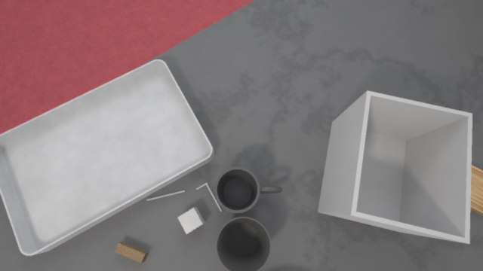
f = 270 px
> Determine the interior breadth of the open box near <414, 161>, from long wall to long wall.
14.3 centimetres
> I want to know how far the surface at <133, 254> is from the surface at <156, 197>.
10.2 centimetres
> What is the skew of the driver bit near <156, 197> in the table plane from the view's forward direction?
75 degrees
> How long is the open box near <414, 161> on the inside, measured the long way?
17.2 centimetres
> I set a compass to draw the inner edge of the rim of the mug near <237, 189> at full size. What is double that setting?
6.6 centimetres
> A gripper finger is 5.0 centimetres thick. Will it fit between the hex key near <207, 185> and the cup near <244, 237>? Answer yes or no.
No
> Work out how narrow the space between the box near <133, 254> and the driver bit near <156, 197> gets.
8.0 centimetres
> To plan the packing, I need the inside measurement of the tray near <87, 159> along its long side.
36.4 centimetres
